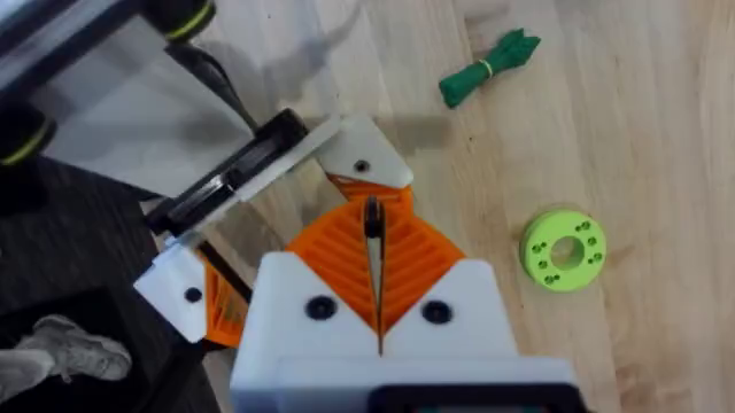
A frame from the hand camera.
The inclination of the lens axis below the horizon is 78°.
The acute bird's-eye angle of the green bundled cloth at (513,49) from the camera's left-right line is 35°.
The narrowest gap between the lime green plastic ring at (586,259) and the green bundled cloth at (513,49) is 146 millimetres.
